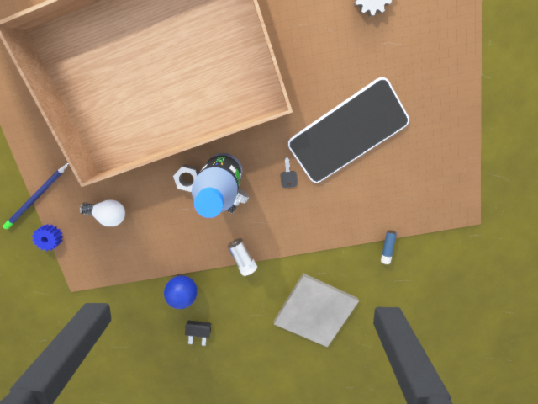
To grasp the key @ (288, 176), the jaws have to slide right.
For the fingertips to be even with the bulb @ (105, 212), the arm must advance 361 mm.
From the hand's current position, the bin @ (144, 76) is to the left.
